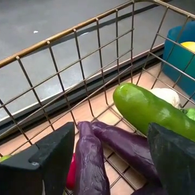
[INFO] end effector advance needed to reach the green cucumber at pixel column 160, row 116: 64 mm
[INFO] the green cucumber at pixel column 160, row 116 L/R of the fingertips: Right
